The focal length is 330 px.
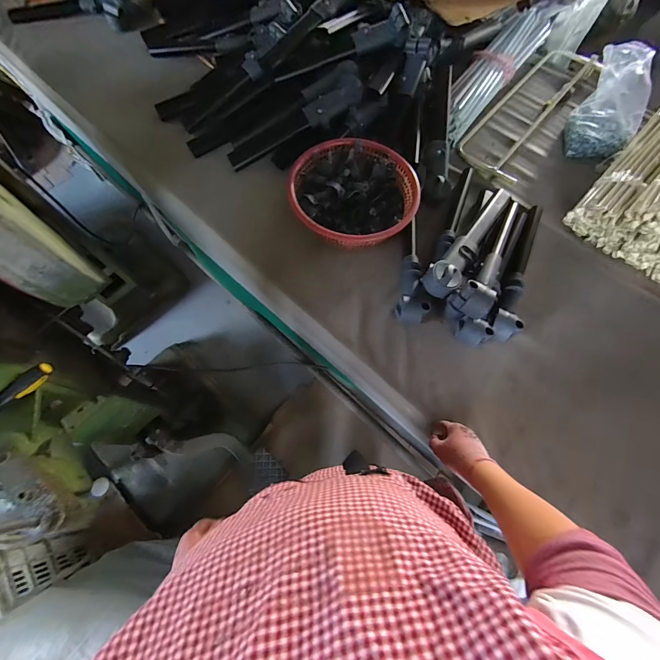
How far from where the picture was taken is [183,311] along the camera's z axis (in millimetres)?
1575

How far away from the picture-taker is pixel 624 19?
1.568 metres

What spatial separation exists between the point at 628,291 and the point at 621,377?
0.235 m

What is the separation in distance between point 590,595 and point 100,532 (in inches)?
59.29

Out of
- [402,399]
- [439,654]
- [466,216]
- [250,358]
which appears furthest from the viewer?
[250,358]

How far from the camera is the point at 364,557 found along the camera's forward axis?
21.7cm

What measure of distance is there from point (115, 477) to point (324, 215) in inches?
47.41

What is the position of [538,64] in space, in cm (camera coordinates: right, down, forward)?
(72.0, -91.7, 110.8)

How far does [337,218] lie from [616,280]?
70.3 cm

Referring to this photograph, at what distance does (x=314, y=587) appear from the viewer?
20.7cm

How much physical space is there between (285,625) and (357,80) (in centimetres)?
104.1

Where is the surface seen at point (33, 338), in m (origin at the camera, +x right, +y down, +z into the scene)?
(-0.590, 0.017, 0.663)

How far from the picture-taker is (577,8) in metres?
1.114

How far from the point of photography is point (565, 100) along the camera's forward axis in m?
1.031

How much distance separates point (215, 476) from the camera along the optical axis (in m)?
1.224

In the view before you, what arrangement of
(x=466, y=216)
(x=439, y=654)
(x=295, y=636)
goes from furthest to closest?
(x=466, y=216), (x=295, y=636), (x=439, y=654)

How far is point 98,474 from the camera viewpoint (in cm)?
121.4

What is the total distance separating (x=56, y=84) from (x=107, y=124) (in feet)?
0.544

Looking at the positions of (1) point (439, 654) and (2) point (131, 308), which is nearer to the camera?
(1) point (439, 654)

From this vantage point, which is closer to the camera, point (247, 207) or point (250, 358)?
point (247, 207)

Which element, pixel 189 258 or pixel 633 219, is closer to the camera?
pixel 633 219

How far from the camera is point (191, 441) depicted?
1.169 m

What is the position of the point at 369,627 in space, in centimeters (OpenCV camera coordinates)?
(2.1, 15.9, 17.6)
